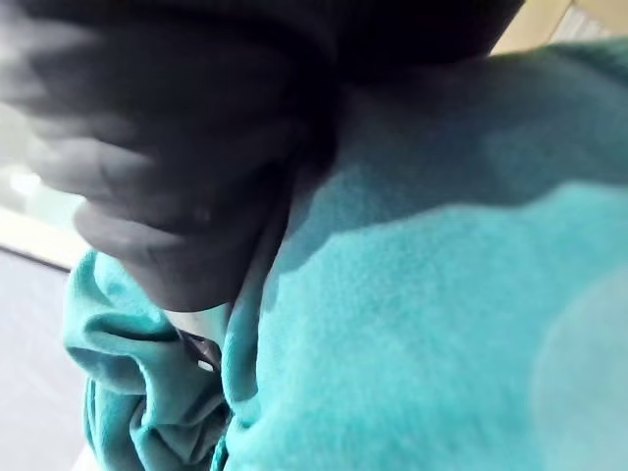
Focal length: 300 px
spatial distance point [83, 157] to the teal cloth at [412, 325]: 6.3 cm
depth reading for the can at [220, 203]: not in frame
